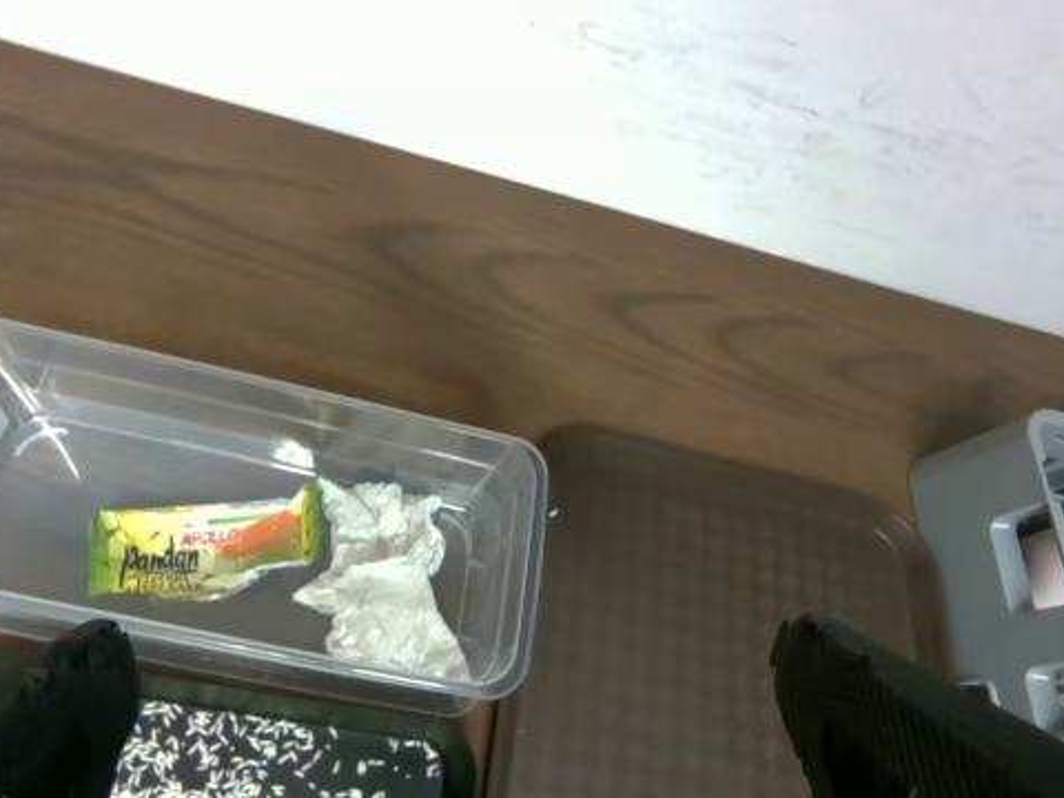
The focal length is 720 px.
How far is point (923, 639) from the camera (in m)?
0.49
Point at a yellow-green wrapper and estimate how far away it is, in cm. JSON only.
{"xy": [187, 553], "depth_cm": 41.3}
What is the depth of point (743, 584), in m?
0.49
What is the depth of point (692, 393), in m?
0.56
